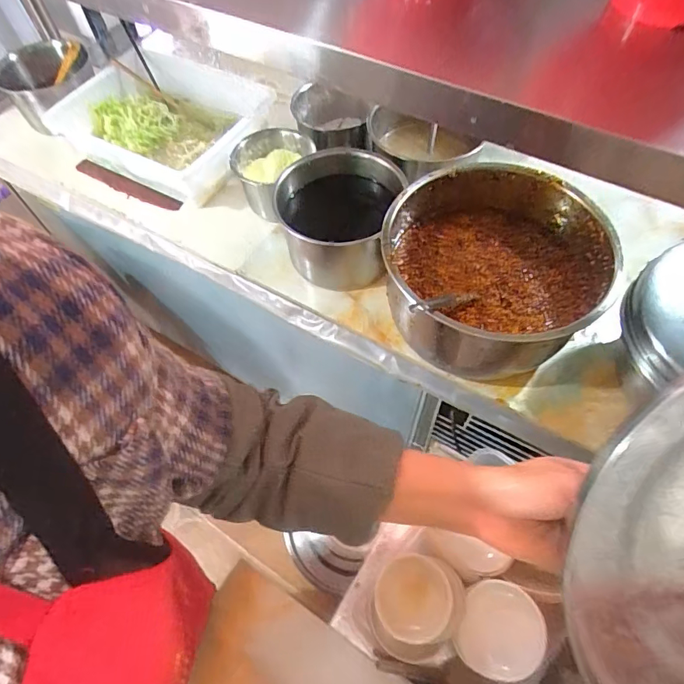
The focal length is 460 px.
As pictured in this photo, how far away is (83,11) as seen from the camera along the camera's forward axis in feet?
3.778

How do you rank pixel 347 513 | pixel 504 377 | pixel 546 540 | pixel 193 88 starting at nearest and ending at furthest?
pixel 546 540 → pixel 347 513 → pixel 504 377 → pixel 193 88

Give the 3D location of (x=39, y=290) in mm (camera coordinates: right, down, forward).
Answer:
(-140, -24, 210)

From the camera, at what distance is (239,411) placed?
0.359 meters

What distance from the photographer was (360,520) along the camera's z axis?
1.234 ft

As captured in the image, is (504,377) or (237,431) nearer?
(237,431)

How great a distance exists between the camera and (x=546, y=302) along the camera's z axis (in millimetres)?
609

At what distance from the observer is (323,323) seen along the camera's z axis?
731mm

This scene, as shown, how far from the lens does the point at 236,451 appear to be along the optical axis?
0.343m

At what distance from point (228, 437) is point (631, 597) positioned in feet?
0.937

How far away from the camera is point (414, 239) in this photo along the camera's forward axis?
68.4cm

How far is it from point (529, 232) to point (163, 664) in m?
0.670

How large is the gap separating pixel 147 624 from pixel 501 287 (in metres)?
0.548

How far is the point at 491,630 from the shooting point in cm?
50.1

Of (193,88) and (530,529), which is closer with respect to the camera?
(530,529)

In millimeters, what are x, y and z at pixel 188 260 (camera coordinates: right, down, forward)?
(-278, -147, 821)

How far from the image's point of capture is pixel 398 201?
24.14 inches

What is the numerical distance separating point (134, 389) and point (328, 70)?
13.08 inches

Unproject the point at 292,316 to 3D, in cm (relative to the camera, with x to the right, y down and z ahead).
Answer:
(-8.1, -4.2, 74.7)

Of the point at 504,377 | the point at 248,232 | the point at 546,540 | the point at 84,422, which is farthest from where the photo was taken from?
the point at 248,232

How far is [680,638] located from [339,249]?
53.5 centimetres

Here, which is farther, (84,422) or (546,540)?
(546,540)
